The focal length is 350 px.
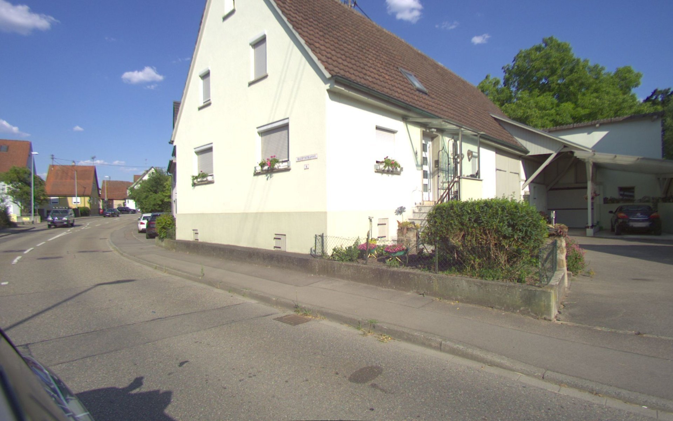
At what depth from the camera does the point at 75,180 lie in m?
66.0

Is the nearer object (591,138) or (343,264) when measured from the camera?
(343,264)

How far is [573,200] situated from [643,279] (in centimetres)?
1449

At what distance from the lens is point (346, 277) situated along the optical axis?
23.6 ft

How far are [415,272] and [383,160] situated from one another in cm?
383

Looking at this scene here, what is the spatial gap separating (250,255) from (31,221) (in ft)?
174

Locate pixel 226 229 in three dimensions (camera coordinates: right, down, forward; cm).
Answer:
(-335, 62, 1117)

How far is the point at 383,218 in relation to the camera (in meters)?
9.60

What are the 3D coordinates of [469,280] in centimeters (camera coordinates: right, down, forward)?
(241, 121, 612)

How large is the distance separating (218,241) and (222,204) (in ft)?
3.98

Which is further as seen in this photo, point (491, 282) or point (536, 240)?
point (491, 282)

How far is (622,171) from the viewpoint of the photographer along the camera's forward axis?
17.0 metres

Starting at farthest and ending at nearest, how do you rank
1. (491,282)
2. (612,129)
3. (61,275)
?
(612,129) → (61,275) → (491,282)

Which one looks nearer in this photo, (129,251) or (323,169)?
(323,169)

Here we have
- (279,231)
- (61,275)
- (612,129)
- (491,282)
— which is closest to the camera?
(491,282)

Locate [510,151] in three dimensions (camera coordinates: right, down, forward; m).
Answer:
(8.11, -2.53, 15.80)

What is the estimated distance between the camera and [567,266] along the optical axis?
581 centimetres

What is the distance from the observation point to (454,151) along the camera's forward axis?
1270 cm

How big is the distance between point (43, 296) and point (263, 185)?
238 inches

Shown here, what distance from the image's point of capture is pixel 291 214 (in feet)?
29.2

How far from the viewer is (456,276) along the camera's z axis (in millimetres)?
5676

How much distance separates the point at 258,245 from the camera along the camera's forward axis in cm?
989

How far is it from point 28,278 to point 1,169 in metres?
50.9
